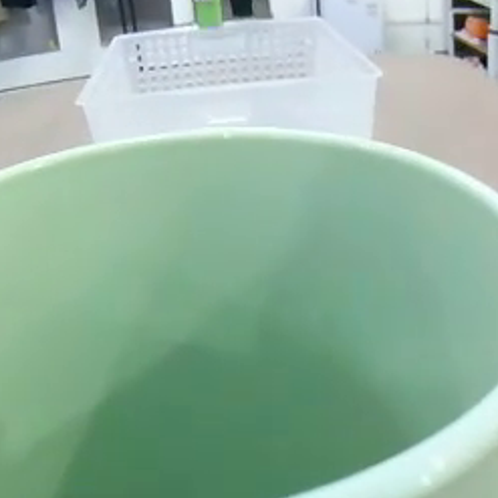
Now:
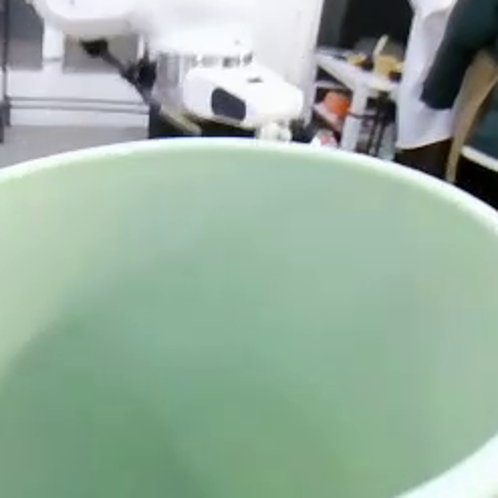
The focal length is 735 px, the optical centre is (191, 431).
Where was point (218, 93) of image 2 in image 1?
out of view
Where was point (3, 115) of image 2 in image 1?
hidden
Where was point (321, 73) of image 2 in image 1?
out of view
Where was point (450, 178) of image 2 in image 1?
out of view
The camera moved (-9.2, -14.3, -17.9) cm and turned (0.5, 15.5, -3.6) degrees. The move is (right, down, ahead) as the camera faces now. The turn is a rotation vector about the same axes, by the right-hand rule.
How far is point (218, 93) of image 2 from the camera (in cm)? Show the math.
In image 1: out of view, so can't triangulate
Depth by eye: about 49.5 cm
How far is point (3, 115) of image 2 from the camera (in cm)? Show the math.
In image 1: hidden, so can't triangulate
Depth by eye: about 360.3 cm
